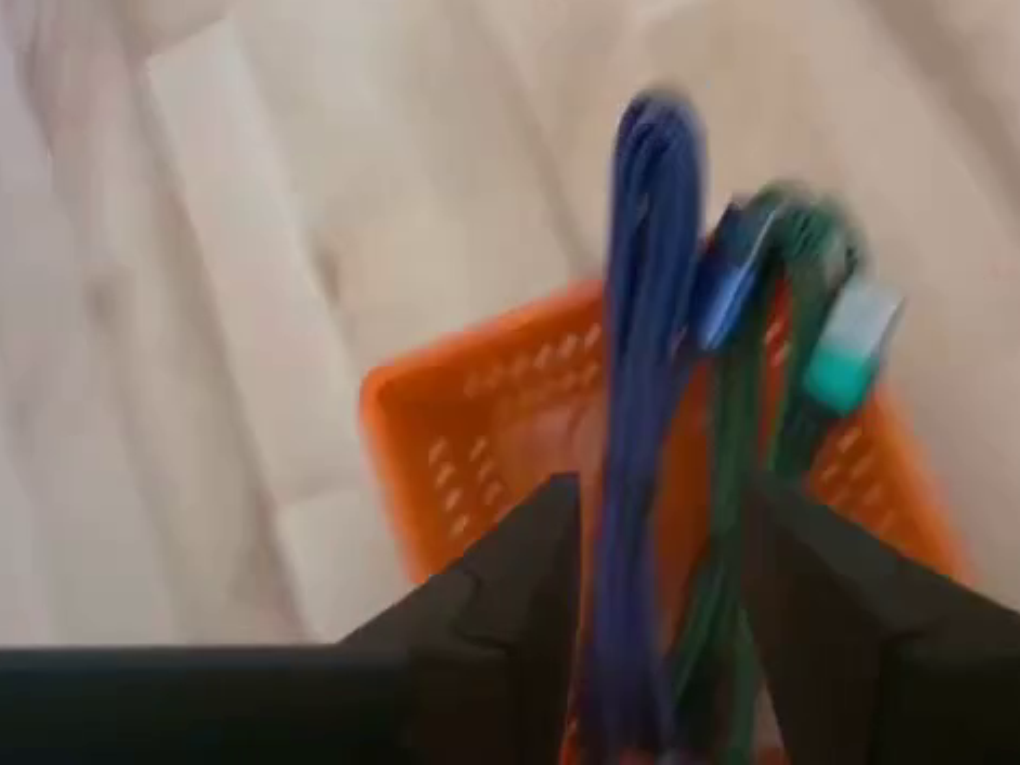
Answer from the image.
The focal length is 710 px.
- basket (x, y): column 475, row 438
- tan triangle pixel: not visible
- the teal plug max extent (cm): 2.8
